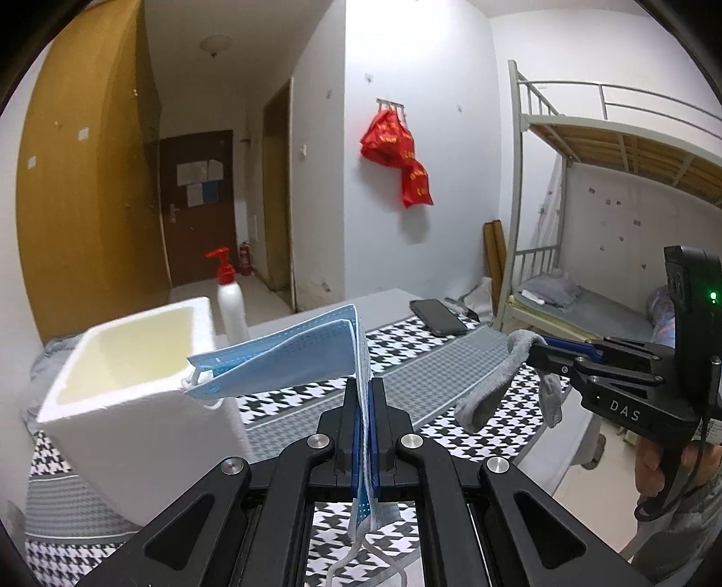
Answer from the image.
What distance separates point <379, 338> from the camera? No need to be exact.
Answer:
approximately 53 centimeters
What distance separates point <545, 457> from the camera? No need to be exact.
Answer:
approximately 25 centimeters
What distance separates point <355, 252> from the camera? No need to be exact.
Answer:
approximately 154 centimeters
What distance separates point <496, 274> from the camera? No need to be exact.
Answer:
approximately 223 centimeters
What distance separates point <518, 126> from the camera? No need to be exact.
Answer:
approximately 102 centimeters
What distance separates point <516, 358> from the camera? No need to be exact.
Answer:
approximately 18 centimeters
